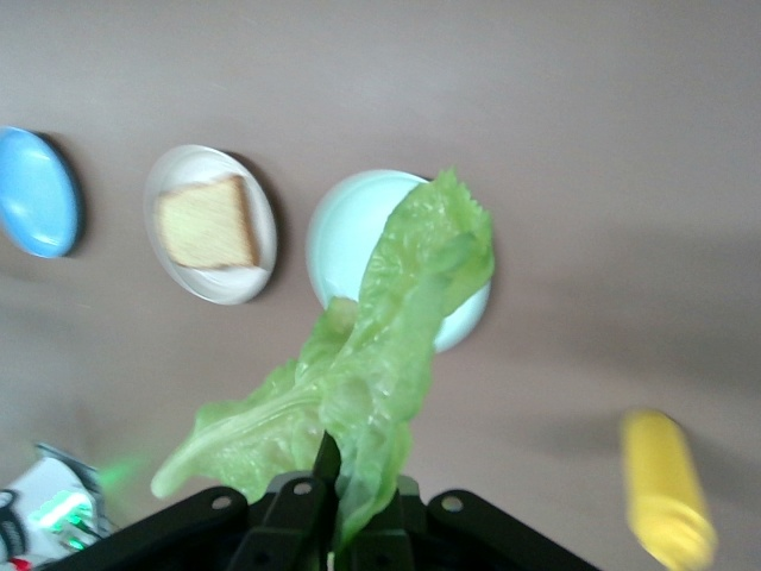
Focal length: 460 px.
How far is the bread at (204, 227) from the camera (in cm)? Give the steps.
Physical span ≈ 10.4 cm
Opposite edges: (196, 184), (213, 267)
Apparent span = √((213 - 196)² + (267 - 184)²) = 85 px
Depth = focal length × physical span / apparent span = 460 × 10.4 / 85 = 56.3 cm
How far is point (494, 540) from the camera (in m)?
0.10
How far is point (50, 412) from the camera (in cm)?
91.9
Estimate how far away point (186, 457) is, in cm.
17.2
